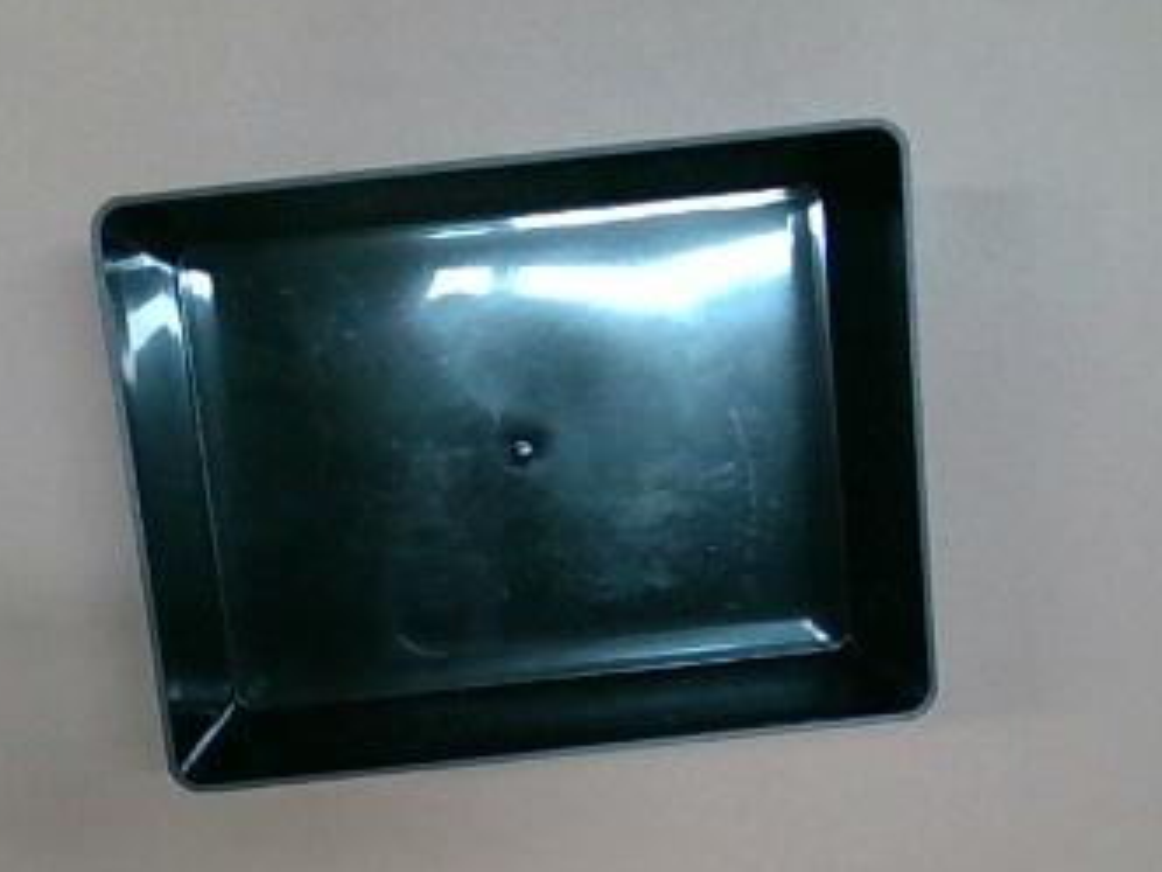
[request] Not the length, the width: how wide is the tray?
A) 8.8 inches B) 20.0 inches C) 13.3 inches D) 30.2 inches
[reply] C
